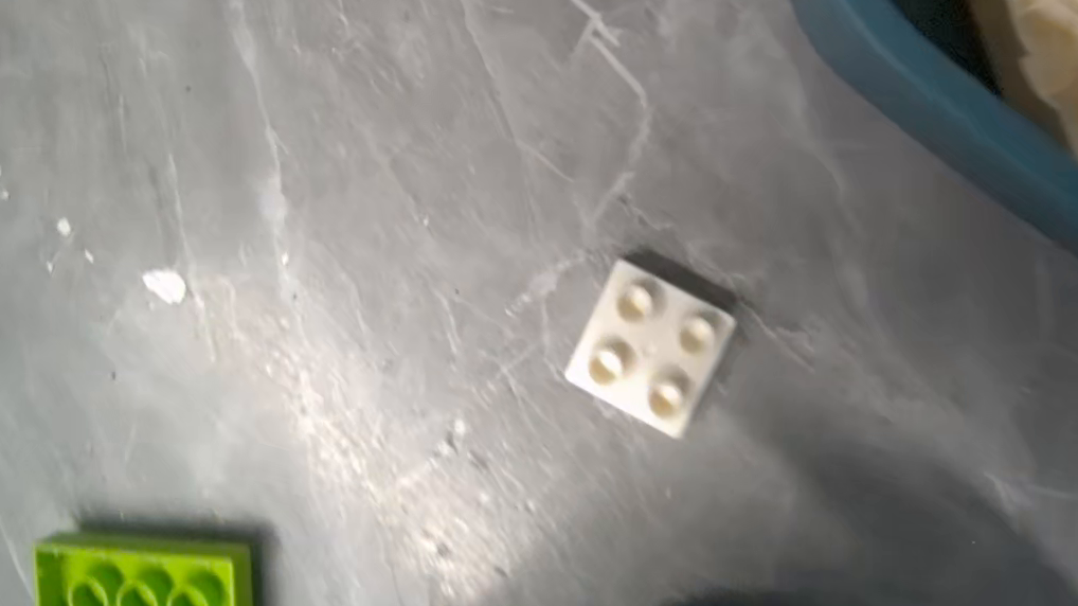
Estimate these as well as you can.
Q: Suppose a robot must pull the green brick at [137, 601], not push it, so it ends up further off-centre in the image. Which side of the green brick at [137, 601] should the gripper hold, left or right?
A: Left
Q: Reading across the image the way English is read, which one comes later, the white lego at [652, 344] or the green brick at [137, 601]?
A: The white lego
